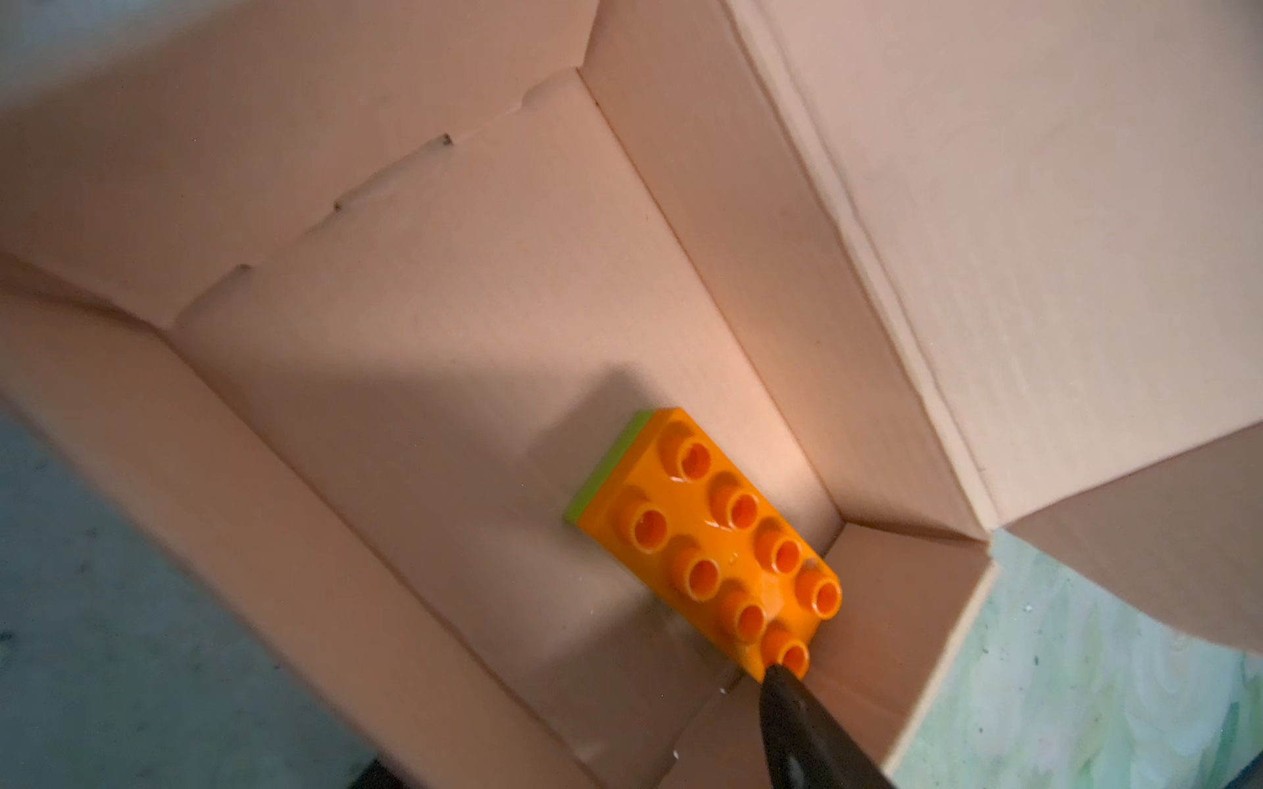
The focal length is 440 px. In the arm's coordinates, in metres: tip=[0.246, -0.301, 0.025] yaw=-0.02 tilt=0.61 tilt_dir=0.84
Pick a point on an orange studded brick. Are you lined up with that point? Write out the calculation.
Orange studded brick: at (712, 540)
Going straight down, the gripper lands at: (583, 653)
Offset right in the image ~ 0.024 m
Offset up in the image ~ 0.026 m
Image right, in the arm's axes = (cos(yaw), sin(yaw)) = (cos(-0.02), sin(-0.02)) = (1.000, -0.020)
Image up, in the arm's axes = (-sin(yaw), cos(yaw)) = (0.020, 1.000)
Move = offset right * image right + offset up * image up = 0.024 * (1.000, -0.020) + 0.026 * (0.020, 1.000) = (0.025, 0.026) m
Target = tip + move = (0.246, -0.301) + (0.025, 0.026) = (0.271, -0.275) m
Length of the move = sqrt(0.025**2 + 0.026**2) = 0.036 m
Lined up (within 0.02 m)? 0.036 >= 0.02, so no
